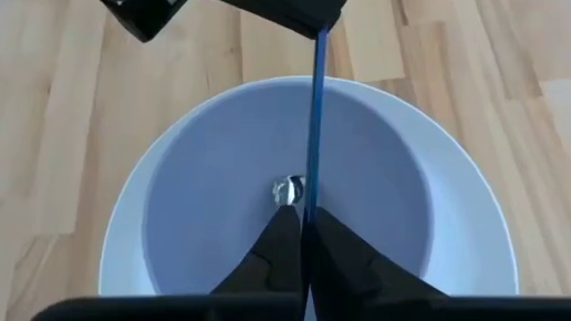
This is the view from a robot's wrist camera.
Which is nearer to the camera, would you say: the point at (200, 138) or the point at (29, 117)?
point at (200, 138)
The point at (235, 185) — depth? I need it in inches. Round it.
9
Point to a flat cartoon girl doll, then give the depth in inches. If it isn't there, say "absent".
absent
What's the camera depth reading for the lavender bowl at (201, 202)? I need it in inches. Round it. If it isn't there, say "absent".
9
